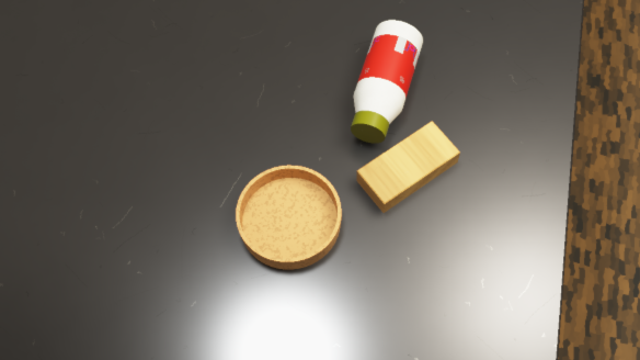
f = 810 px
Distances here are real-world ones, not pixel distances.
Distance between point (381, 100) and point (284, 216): 0.124 m
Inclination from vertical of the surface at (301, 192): 90°
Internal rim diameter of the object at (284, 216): 0.078 m
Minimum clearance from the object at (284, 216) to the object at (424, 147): 0.024 m
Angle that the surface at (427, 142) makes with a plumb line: 90°
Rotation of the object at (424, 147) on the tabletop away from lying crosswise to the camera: 36°
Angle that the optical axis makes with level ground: 64°
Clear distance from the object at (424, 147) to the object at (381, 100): 0.010 m
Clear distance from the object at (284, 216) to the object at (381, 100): 0.047 m
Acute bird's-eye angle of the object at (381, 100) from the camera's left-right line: 73°
